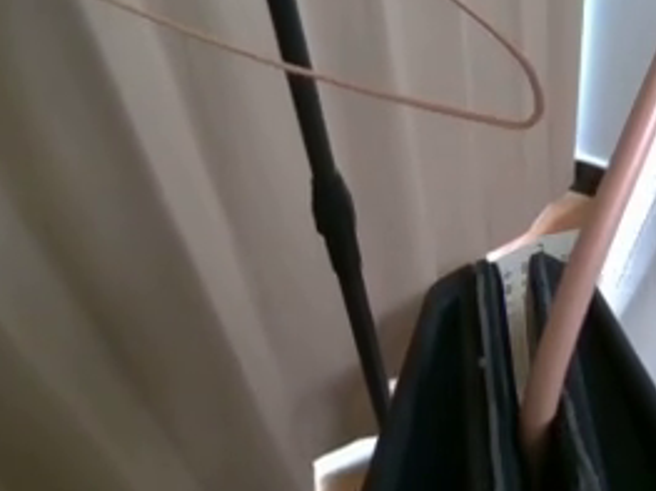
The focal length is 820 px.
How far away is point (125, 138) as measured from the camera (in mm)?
796

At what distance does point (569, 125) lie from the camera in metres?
1.621

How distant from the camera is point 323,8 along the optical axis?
94.2 centimetres

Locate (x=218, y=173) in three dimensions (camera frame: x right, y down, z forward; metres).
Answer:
(-0.112, -0.076, 0.900)

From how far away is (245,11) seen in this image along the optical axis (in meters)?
0.850

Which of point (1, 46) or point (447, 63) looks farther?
point (447, 63)

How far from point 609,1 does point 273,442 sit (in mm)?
984

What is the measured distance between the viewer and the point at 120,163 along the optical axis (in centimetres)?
80.1

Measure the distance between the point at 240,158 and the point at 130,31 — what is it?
0.653 feet

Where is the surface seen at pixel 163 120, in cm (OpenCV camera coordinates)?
(-15.3, -11.8, 82.1)

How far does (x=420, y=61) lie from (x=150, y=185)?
46.0 cm

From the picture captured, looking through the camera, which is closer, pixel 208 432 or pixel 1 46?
pixel 1 46

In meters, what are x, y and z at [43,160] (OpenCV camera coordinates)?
(-0.238, -0.071, 0.741)

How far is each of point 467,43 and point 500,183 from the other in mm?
317

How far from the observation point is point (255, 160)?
0.938 metres

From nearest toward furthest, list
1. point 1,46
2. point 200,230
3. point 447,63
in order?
point 1,46 → point 200,230 → point 447,63

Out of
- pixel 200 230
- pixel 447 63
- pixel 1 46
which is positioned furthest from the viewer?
pixel 447 63

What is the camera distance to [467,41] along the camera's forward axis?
47.41 inches

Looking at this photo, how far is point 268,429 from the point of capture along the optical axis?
3.693 ft

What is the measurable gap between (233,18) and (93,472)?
1.640 feet

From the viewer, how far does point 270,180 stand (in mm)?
967

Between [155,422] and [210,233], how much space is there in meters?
0.230
